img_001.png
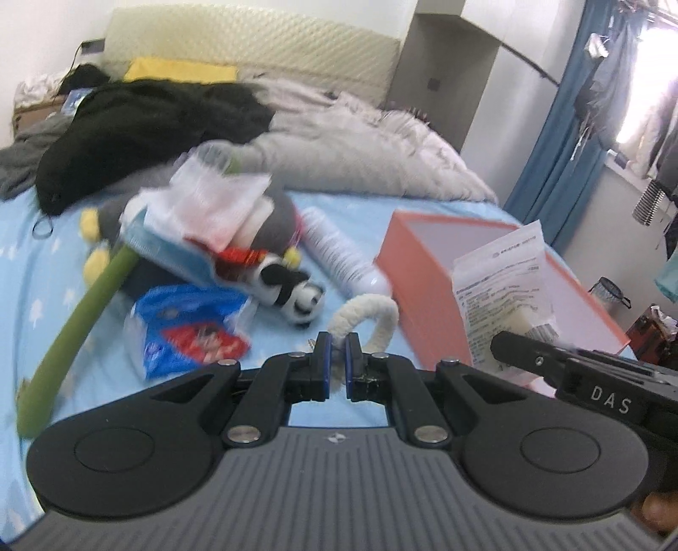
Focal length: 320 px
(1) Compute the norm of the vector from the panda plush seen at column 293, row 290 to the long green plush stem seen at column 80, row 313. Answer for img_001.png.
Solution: Around 25.6 cm.
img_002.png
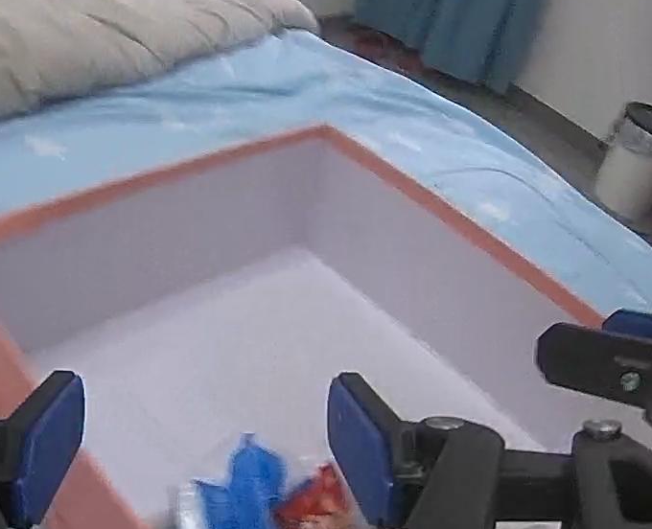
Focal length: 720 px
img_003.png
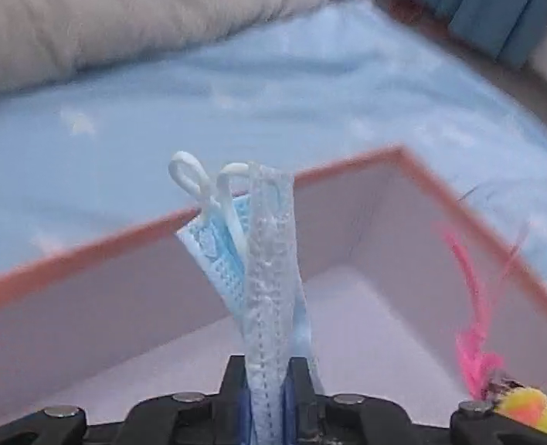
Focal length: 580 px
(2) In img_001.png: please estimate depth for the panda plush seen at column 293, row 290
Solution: Around 39.2 cm.
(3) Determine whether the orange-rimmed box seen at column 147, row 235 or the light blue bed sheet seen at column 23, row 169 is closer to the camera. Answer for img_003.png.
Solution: The orange-rimmed box.
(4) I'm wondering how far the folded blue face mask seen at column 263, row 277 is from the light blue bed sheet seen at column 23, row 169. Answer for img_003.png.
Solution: Around 33.5 cm.
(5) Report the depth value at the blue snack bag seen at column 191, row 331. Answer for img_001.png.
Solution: Around 32.2 cm.
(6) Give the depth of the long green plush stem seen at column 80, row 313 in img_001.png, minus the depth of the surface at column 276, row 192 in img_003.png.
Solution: 10.0 cm.
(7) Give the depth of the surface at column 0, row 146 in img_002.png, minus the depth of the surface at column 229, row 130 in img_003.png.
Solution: 9.4 cm.
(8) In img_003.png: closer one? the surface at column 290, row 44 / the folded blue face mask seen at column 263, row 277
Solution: The folded blue face mask seen at column 263, row 277.
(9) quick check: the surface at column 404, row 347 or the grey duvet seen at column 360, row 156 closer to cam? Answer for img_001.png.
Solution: The surface at column 404, row 347.
